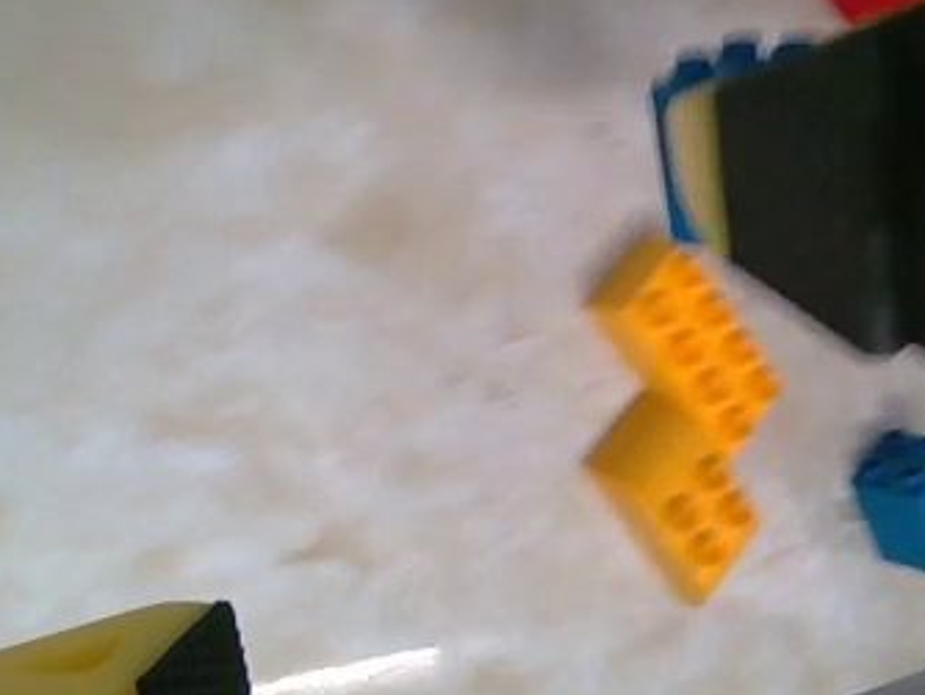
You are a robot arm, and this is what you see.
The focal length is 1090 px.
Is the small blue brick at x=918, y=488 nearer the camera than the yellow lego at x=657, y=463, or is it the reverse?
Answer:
the yellow lego
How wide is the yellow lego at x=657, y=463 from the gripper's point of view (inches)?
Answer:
~1.3 in
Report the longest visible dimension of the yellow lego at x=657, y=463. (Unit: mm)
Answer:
~56 mm
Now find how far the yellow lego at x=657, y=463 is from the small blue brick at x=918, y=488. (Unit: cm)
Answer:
~11.3 cm
